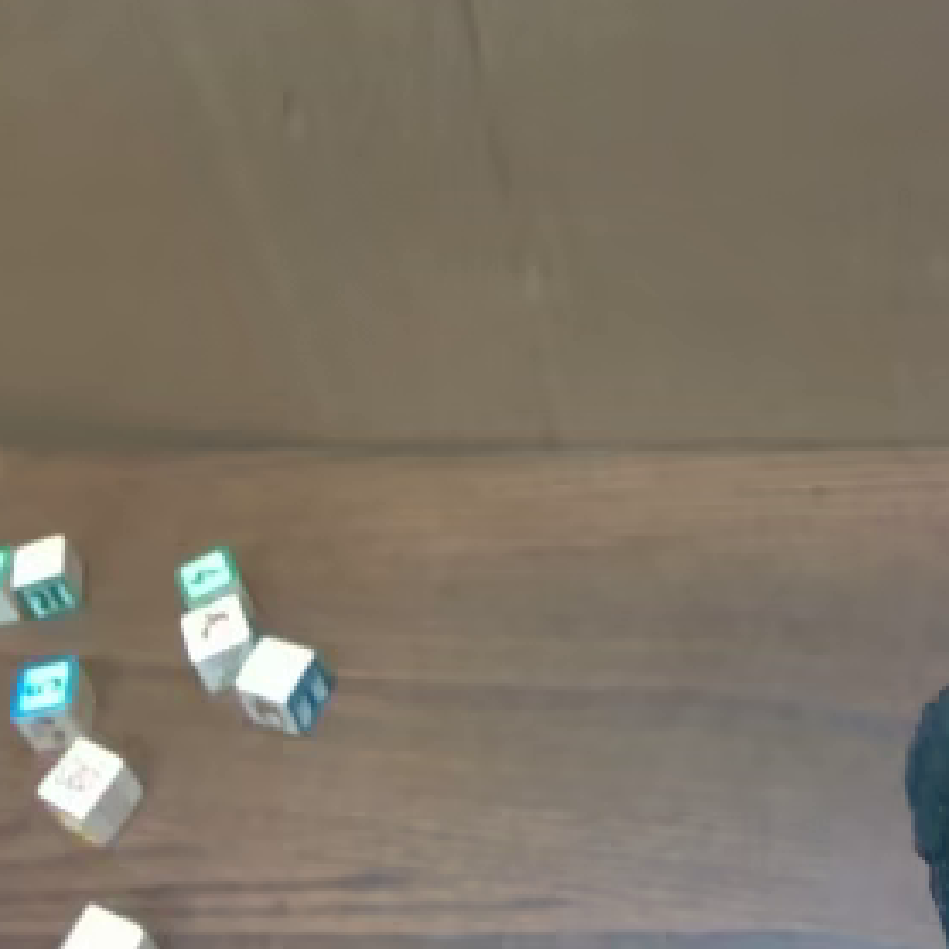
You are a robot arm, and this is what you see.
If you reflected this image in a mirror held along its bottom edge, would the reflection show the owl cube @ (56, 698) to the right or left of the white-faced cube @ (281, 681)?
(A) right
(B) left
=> (B)
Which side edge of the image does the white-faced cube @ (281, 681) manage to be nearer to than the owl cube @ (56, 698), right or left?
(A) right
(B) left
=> (A)
